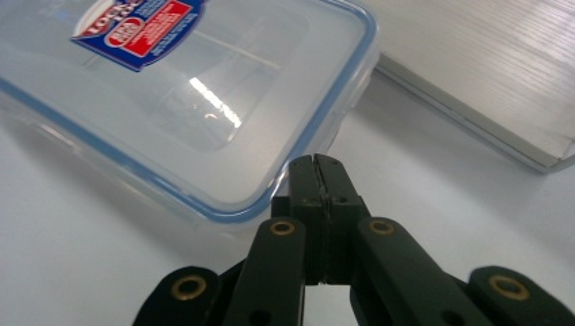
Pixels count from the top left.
Q: Of the spot at (x=288, y=250) and the lidded container at (x=204, y=87), which is a longer way from the camera?
A: the lidded container at (x=204, y=87)
Q: What distance is the spot at (x=240, y=243) from the camera at?
A: Its depth is about 16.1 centimeters.
Q: Is the camera more than 10 centimeters away from the spot at (x=130, y=19)?
A: Yes.
Q: The lidded container at (x=204, y=87) and the spot at (x=288, y=250): distance?
A: It's about 15.7 centimeters.
